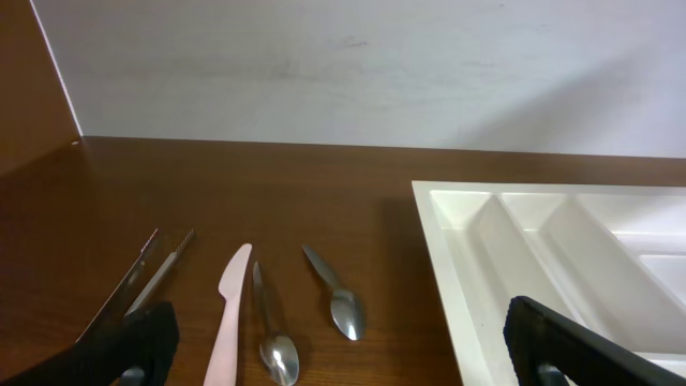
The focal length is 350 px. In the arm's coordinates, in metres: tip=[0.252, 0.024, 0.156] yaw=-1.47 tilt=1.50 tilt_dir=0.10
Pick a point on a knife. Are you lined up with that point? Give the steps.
Knife: pixel (227, 312)
Going straight down, the gripper lands: below the image
Error right in the image ≈ -0.098 m
Error up in the image ≈ 0.144 m
Image right, in the arm's axes = (cos(yaw), sin(yaw)) = (cos(-1.47), sin(-1.47)) = (0.101, -0.995)
Image up, in the arm's axes = (-sin(yaw), cos(yaw)) = (0.995, 0.101)
Move = error right × image right + error up × image up = -0.098 × (0.101, -0.995) + 0.144 × (0.995, 0.101) = (0.133, 0.112) m
Target = tip + move = (0.252, 0.024) + (0.133, 0.112) = (0.385, 0.136) m
Length of the move = √(0.133² + 0.112²) = 0.174 m
Lined up (within 0.02 m)? 0.174 ≥ 0.02, so no
